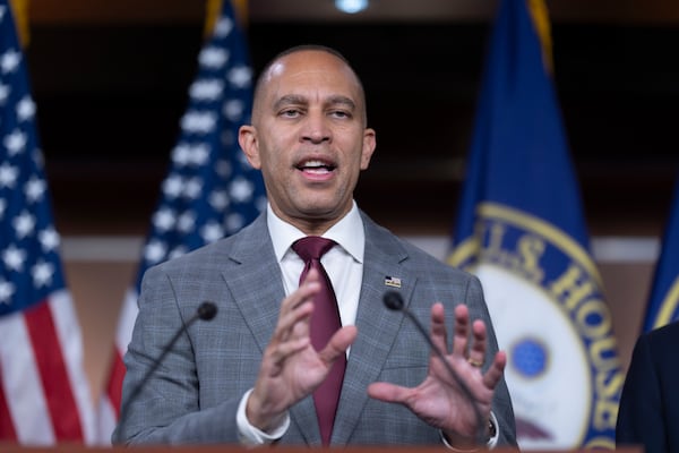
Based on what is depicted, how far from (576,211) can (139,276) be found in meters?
1.50

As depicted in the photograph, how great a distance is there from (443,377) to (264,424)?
0.30 m

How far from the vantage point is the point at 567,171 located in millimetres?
7492

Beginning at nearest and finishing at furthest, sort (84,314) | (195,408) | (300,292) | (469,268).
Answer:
(300,292) < (195,408) < (469,268) < (84,314)

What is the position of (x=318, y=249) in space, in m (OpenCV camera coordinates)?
(-0.04, 0.05, 4.26)

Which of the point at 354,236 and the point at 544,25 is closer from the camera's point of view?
the point at 354,236

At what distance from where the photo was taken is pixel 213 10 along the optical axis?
308 inches

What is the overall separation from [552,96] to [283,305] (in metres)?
4.40

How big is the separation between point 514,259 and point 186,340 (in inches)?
134

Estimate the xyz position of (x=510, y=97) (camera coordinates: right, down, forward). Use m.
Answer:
(0.60, -0.45, 7.62)

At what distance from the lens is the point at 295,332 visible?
3.37 meters

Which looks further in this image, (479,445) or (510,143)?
(510,143)

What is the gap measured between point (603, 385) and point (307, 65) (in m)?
3.14

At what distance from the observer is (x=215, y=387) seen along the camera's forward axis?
398 cm

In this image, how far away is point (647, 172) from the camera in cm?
921

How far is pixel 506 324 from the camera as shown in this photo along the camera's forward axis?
732cm

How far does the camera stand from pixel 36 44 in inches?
354

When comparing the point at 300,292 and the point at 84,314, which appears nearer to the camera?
the point at 300,292

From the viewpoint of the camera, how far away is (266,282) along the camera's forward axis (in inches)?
164

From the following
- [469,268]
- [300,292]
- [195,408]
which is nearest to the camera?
[300,292]

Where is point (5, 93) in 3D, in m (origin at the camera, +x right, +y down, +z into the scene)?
(-1.14, -0.45, 7.47)

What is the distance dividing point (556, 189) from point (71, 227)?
2807mm

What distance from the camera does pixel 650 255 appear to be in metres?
9.32
